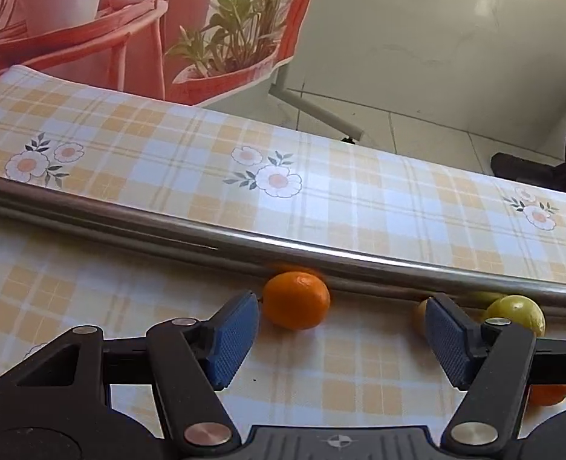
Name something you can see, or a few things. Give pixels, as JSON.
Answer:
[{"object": "green-yellow fruit", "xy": [519, 312]}, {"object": "long steel pole", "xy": [289, 239]}]

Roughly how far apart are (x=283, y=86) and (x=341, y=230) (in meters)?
0.99

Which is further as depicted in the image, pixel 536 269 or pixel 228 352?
pixel 536 269

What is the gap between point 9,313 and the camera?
24.1 centimetres

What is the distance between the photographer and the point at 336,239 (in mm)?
338

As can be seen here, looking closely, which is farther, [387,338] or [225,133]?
[225,133]

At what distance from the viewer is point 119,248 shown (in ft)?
0.94

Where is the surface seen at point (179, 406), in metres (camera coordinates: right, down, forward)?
(-0.018, 0.030, 0.072)

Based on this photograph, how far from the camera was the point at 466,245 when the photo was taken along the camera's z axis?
360 mm

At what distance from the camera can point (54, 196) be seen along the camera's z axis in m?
0.28

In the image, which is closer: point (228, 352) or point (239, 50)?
point (228, 352)

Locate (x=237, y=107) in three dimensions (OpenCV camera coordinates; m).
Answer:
(-0.114, -0.293, 1.063)

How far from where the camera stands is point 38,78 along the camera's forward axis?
42.0 cm

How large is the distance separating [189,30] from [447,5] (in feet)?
2.63

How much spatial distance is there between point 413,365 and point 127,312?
18.2 centimetres

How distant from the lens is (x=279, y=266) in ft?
0.95

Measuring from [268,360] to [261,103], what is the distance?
41.10 inches

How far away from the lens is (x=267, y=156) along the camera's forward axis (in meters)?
0.39
